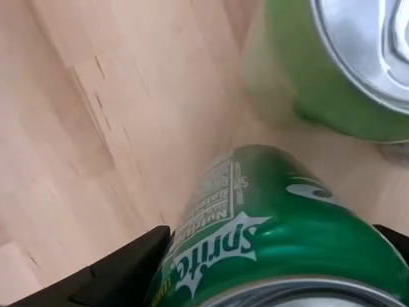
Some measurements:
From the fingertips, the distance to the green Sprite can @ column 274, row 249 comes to 2 inches.
